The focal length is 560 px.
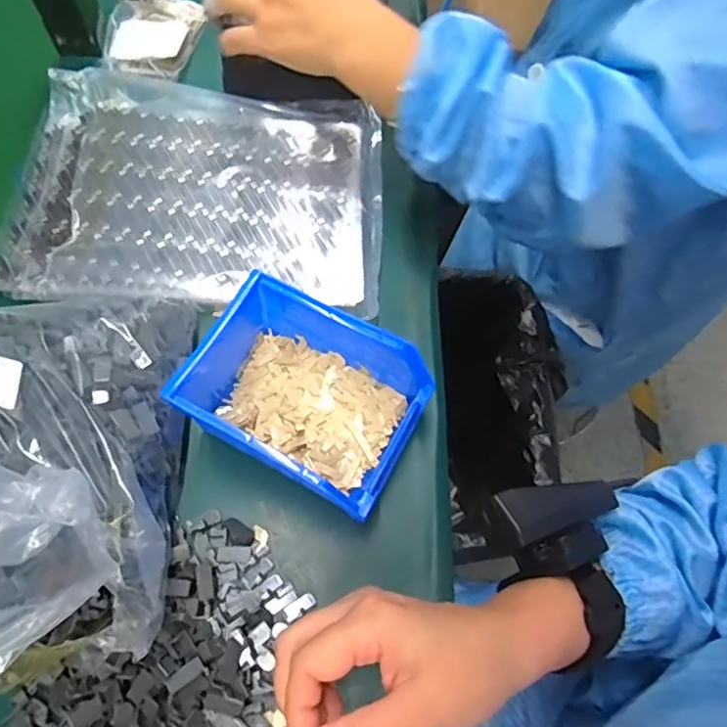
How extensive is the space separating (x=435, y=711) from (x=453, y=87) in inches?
14.07

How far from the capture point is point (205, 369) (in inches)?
15.49

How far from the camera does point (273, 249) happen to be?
0.450 metres

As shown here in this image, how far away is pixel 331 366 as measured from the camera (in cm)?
39.6

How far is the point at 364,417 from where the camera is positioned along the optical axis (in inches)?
15.08

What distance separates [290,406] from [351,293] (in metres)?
0.107

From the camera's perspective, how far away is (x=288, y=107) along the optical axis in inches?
20.75

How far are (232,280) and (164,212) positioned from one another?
0.088 m

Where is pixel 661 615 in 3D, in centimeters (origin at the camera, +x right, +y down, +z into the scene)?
(15.3, 13.0, 29.1)

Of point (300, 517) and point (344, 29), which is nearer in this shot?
point (300, 517)

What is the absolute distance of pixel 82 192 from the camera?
461 millimetres

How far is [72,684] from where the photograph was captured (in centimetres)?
30.6

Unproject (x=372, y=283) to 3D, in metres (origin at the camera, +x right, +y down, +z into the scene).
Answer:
(0.007, -0.063, 0.447)

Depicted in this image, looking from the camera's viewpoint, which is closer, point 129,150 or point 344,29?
point 344,29

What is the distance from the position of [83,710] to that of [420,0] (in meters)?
0.701

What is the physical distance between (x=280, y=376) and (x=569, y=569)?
222 millimetres

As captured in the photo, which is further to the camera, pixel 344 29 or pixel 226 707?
pixel 344 29

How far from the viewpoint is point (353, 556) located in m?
0.363

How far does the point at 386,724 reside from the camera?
227 mm

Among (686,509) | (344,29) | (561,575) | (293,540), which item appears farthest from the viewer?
(344,29)

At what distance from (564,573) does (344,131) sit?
1.329 ft

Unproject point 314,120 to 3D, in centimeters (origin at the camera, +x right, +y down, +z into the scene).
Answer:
(-4.5, -22.0, 51.8)

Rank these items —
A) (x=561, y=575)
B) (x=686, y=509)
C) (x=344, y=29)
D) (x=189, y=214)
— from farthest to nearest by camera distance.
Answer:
(x=189, y=214) → (x=344, y=29) → (x=686, y=509) → (x=561, y=575)
